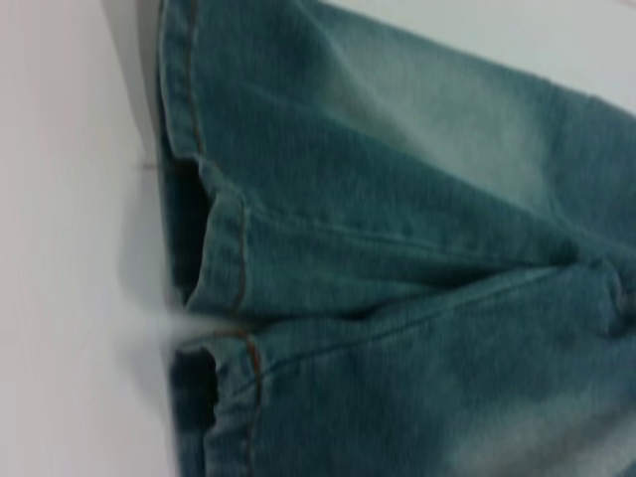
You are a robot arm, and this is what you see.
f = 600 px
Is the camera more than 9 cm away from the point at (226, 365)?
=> yes
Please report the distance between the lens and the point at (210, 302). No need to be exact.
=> 22 cm
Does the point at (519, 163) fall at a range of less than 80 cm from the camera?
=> yes
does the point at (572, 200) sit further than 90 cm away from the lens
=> no
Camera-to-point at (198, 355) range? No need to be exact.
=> 22 cm
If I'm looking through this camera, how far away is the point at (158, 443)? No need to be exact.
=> 21 cm
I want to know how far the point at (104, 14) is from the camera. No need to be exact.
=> 26 cm
